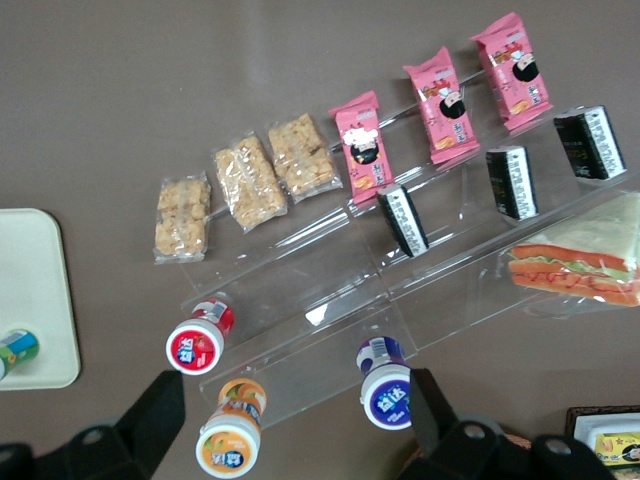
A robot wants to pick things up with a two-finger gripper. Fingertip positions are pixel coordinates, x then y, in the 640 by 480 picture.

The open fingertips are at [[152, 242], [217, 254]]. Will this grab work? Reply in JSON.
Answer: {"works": true}

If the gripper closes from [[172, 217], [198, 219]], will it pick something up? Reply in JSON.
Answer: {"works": false, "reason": "too_narrow"}

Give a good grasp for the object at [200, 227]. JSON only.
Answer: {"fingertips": [[154, 217], [216, 219]]}

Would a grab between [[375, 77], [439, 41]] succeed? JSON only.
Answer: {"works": false, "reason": "slips"}

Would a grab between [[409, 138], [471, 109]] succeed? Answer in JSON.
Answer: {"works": true}

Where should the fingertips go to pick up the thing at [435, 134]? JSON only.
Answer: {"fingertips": [[409, 131], [466, 99]]}

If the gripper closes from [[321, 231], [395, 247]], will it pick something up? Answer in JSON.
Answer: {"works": false, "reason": "finger_hits_object"}

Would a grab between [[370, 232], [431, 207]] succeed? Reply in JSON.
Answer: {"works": true}

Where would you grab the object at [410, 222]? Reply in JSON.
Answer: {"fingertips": [[379, 229], [421, 209]]}

